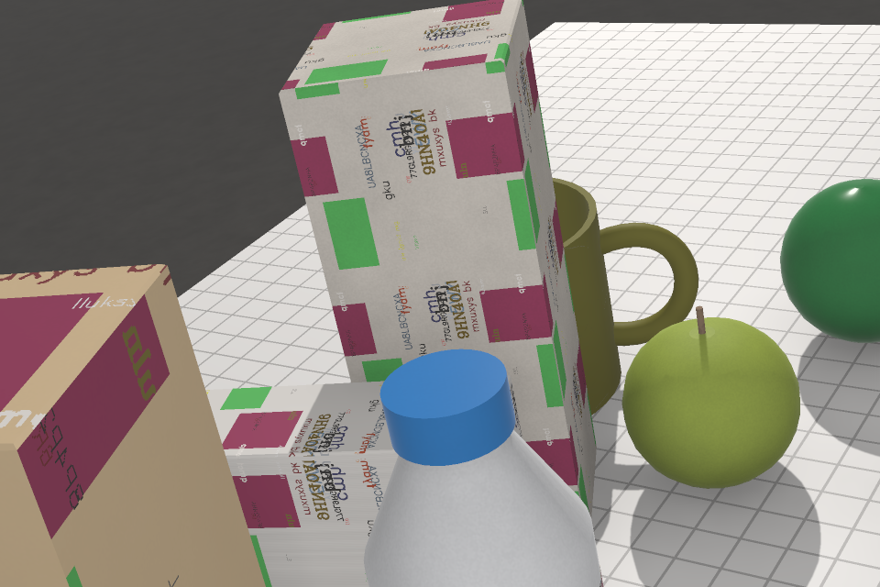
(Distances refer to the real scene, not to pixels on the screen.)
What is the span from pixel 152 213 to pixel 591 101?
6.971 feet

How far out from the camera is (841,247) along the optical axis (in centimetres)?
56.5

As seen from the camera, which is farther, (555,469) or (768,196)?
(768,196)

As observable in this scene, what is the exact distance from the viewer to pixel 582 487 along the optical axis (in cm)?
51.3

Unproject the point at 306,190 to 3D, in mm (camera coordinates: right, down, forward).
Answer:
(-42, -33, 460)

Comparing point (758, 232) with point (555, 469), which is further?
point (758, 232)

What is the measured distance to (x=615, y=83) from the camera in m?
0.923

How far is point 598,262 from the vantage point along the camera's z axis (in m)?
0.580

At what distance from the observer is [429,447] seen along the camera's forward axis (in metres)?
0.330

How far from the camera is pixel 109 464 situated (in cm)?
25.3

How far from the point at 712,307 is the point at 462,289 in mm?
214

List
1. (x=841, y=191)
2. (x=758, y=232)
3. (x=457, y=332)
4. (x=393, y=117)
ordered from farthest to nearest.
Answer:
(x=758, y=232) → (x=841, y=191) → (x=457, y=332) → (x=393, y=117)

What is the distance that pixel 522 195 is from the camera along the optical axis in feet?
1.478

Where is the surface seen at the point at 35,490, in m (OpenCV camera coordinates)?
(-0.064, 0.031, 0.231)

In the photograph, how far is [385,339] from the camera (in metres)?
0.482

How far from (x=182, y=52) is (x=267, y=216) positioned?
1.264m

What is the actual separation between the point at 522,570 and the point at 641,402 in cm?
18.8
